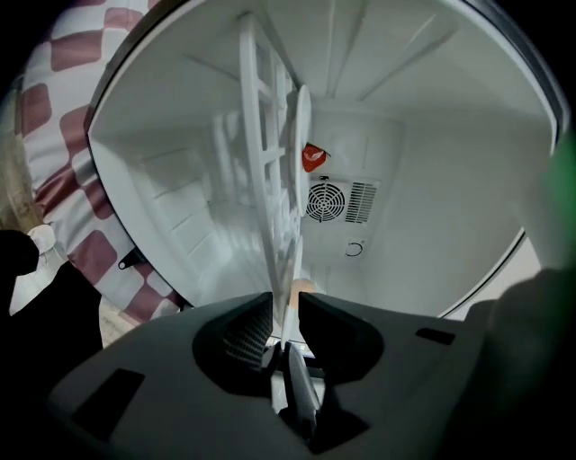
The straight-line distance between the spot at pixel (305, 221) and the fan grille near (324, 202) is 6.2 cm.
The spot at pixel (293, 139) and the fan grille near (324, 202) differ in depth, and the closer of them is the spot at pixel (293, 139).
Along the optical axis, the spot at pixel (388, 229) is offset behind the spot at pixel (366, 134) by 5.5 cm.
The estimated depth of the spot at pixel (333, 267) from the camera is 33.7 cm.
The camera is separated from the spot at pixel (255, 246) by 38.2 cm.
The image puts the spot at pixel (340, 256) at a depth of 33.7 cm.
Seen from the camera, the spot at pixel (305, 221) lies at a depth of 29.4 cm.
The spot at pixel (388, 229) and the spot at pixel (293, 139) are 24.6 cm apart.
